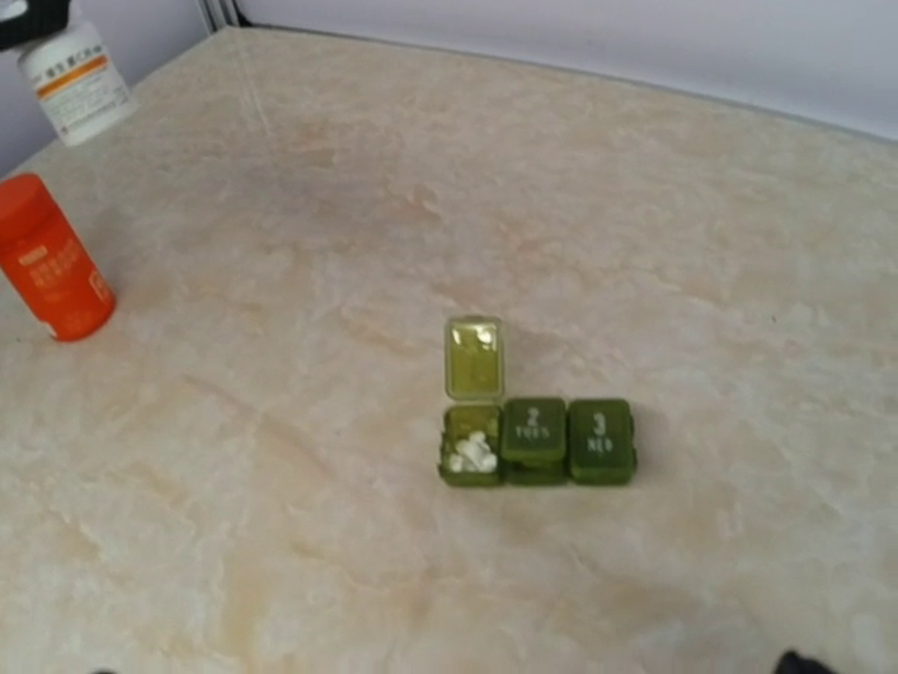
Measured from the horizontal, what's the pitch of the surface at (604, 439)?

roughly 4°

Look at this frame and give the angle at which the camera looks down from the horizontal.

roughly 46°

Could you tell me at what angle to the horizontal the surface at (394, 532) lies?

roughly 0°

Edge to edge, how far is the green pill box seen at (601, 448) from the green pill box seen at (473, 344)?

roughly 3 cm

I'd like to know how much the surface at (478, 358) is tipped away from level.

roughly 46°

